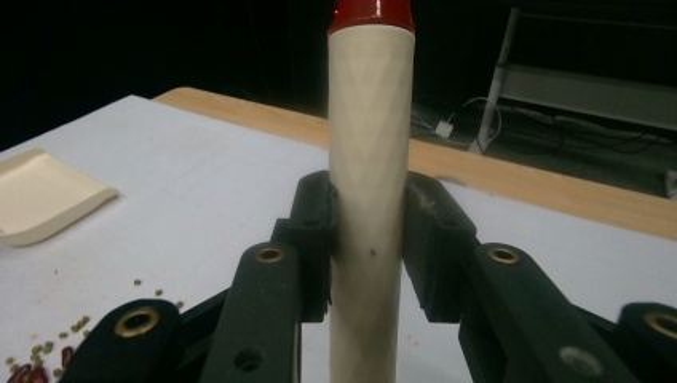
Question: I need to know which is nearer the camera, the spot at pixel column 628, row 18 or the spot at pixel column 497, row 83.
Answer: the spot at pixel column 628, row 18

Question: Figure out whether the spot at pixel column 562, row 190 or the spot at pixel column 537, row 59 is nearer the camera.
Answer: the spot at pixel column 562, row 190

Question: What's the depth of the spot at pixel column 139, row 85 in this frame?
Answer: 4.1 ft

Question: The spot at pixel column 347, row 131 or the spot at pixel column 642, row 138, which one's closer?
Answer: the spot at pixel column 347, row 131

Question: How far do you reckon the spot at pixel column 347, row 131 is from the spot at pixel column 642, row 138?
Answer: 6.5 ft

